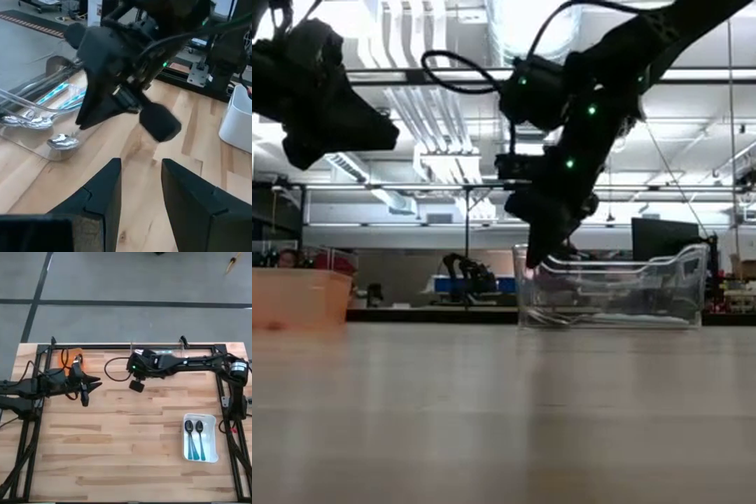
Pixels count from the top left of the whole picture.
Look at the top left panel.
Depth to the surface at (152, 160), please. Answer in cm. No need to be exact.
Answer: The distance between the lens and the surface at (152, 160) is 40 centimeters.
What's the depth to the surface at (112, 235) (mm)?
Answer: The range from the camera to the surface at (112, 235) is 73 millimeters.
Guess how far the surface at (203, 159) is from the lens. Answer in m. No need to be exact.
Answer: Seen from the camera, the surface at (203, 159) lies at a depth of 0.43 meters.
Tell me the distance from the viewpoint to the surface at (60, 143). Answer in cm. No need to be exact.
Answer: The distance from the camera to the surface at (60, 143) is 38 centimeters.
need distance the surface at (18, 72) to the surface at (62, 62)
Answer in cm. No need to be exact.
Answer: Taking depth into account, the surface at (18, 72) and the surface at (62, 62) are 198 centimeters apart.
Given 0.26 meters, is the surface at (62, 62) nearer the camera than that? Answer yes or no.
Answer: no
